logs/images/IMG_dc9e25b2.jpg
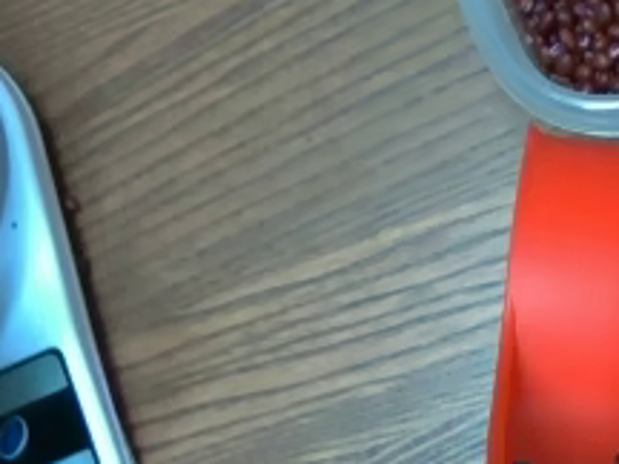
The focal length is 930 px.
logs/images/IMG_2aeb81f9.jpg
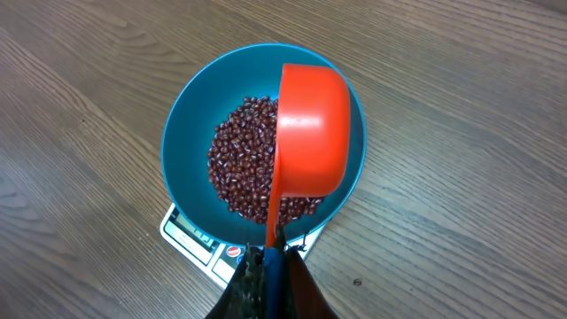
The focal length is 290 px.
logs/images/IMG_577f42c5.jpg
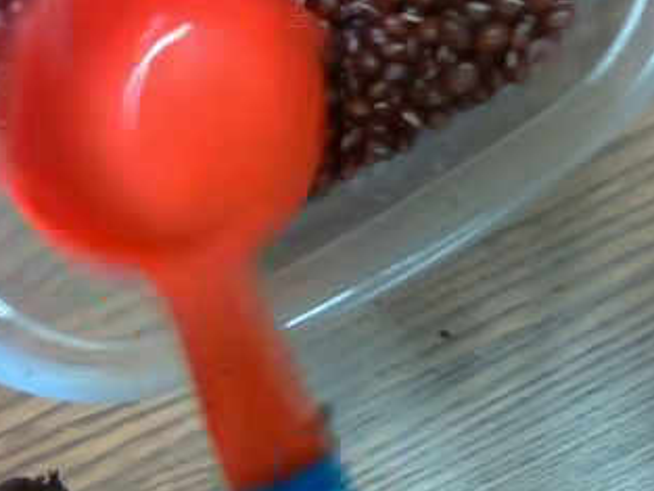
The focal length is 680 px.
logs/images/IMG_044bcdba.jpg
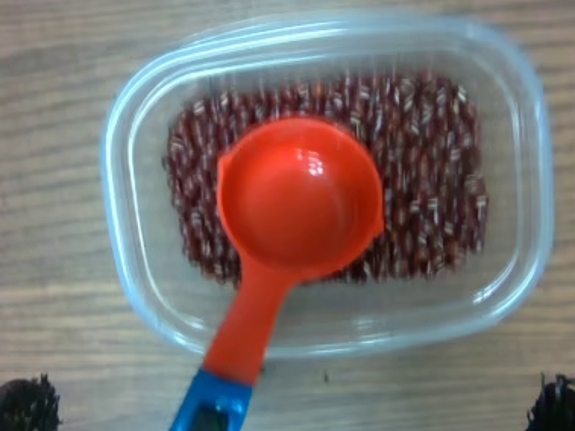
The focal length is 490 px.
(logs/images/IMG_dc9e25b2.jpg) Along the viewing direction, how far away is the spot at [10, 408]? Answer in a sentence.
The spot at [10, 408] appears at a camera distance of 0.368 m.

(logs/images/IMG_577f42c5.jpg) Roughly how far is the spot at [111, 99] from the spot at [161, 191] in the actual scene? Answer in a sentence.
The vector from the spot at [111, 99] to the spot at [161, 191] has a length of 0.020 m.

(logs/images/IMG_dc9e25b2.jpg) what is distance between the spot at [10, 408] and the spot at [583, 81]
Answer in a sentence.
Measured in 3D, the distance from the spot at [10, 408] to the spot at [583, 81] is 0.235 m.

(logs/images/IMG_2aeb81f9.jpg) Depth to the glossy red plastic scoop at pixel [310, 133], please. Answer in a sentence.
The estimated depth of the glossy red plastic scoop at pixel [310, 133] from the camera is 0.093 m.

